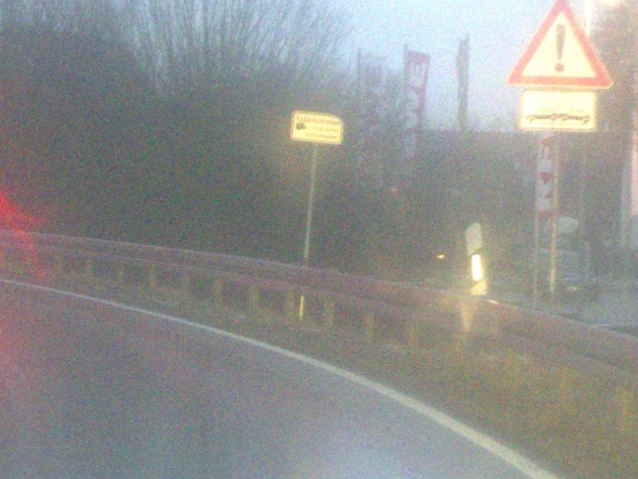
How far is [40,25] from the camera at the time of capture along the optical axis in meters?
58.8

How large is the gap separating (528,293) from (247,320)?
11.2m

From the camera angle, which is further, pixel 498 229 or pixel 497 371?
pixel 497 371

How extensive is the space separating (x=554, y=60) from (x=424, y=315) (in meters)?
2.30

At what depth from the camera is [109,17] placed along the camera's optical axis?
162ft

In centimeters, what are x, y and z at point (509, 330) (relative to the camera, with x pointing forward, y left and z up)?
(2167, -146, -69)

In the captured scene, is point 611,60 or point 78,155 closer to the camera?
point 611,60

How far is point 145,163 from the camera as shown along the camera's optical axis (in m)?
49.1

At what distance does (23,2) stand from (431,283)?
126 ft

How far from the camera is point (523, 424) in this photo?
19168 mm

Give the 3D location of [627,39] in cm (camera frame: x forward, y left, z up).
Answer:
(2217, -242, 155)

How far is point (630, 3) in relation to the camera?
873 inches

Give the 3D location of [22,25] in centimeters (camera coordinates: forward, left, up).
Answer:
(5873, 614, 441)

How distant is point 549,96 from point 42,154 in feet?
128

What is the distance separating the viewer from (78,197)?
6096 cm

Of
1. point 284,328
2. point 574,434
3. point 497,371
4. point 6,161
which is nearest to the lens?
point 574,434

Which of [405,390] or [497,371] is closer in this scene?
[405,390]

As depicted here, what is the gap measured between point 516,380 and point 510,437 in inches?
182

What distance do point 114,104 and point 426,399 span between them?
28499 mm

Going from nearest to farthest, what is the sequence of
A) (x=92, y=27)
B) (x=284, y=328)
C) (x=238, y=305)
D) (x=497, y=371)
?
1. (x=497, y=371)
2. (x=284, y=328)
3. (x=238, y=305)
4. (x=92, y=27)

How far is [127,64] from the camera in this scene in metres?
48.7

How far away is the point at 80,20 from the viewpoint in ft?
196

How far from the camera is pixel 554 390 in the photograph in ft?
72.8
